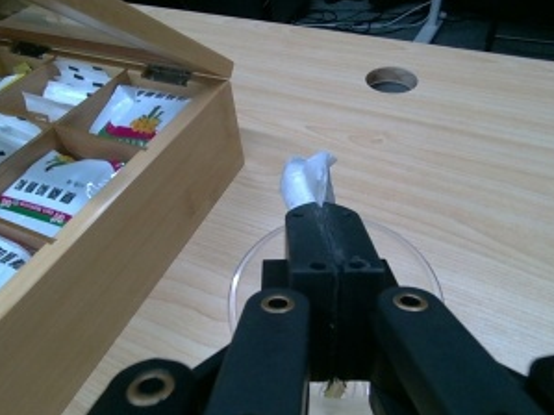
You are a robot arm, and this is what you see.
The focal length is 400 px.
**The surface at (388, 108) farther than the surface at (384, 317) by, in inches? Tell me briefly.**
11.5 in.

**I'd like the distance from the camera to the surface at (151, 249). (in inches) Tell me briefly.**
Around 9.3 in.

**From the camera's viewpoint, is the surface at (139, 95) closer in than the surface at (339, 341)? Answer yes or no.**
no

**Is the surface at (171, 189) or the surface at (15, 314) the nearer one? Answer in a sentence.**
It looks like the surface at (15, 314) is nearer.

